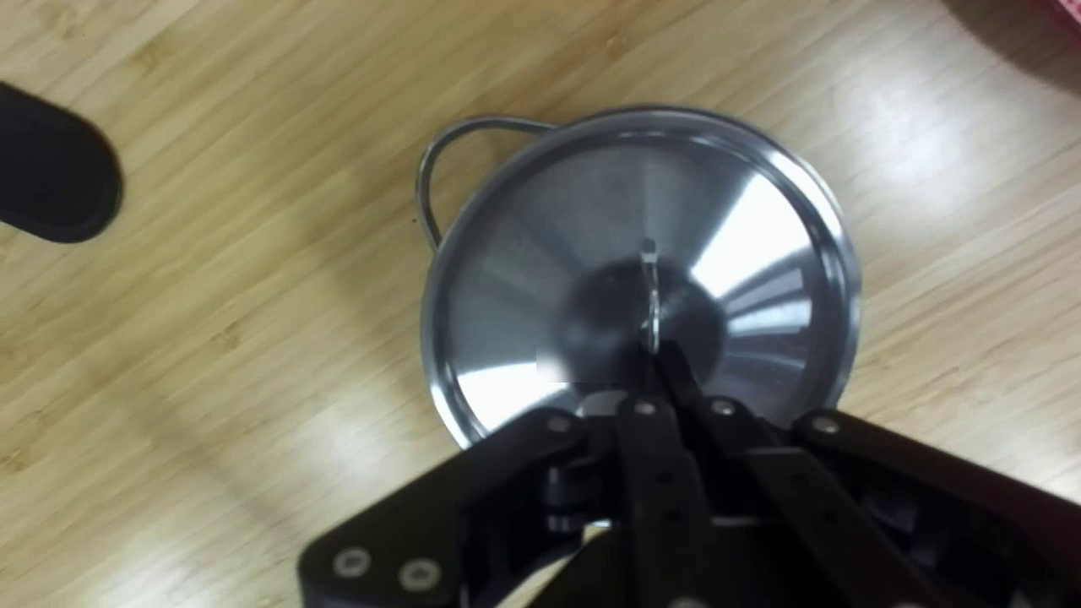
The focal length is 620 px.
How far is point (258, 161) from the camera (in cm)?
21.8
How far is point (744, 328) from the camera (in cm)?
16.9
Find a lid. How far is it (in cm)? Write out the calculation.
Location: (540, 253)
Opposite edges: (426, 285), (855, 257)
Size in pixels = √((855 − 426)² + (285 − 257)²) = 430 px
Actual size ≈ 11.4 cm
Depth = focal length × actual size / size in pixels = 620 × 11.4 / 430 = 16.4 cm
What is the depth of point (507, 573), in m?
0.108
